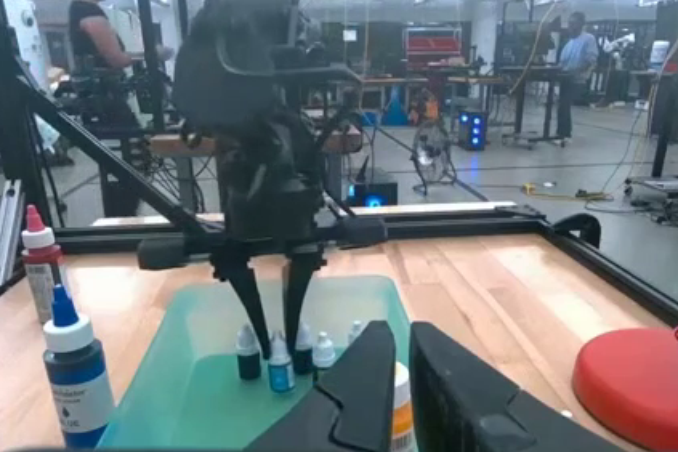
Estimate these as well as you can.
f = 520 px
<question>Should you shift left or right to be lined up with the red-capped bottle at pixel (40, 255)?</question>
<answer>left</answer>
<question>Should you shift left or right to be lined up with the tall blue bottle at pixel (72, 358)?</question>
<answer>left</answer>
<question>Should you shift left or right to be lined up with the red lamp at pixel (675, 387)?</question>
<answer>right</answer>
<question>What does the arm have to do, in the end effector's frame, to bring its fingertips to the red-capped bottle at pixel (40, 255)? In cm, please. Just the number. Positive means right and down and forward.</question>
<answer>-24.0, 6.6, 26.6</answer>
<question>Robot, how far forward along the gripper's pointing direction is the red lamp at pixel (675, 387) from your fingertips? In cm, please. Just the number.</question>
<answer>22.3</answer>
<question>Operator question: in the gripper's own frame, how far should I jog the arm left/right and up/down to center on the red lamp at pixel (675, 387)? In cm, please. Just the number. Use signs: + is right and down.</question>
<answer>22.3, 15.1</answer>
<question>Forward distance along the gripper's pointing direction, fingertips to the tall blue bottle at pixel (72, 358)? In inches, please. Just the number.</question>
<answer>5.9</answer>
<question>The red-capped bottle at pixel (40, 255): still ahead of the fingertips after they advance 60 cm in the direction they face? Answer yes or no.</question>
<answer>No.</answer>
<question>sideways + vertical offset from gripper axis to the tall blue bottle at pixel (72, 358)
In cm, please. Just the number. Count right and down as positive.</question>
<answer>-16.1, 8.6</answer>
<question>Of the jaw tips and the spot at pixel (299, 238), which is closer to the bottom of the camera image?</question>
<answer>The jaw tips.</answer>
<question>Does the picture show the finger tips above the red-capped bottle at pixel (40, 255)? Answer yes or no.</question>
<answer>No.</answer>
